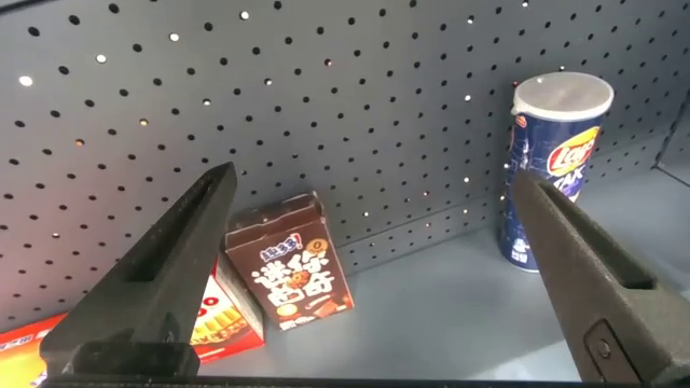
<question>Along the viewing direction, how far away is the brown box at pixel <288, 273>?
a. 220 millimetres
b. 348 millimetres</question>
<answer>b.</answer>
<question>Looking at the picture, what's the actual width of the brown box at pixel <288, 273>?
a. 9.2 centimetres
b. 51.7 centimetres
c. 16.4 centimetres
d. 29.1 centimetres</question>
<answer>a.</answer>
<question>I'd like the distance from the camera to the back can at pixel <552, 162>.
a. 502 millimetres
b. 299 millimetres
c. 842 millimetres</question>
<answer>b.</answer>
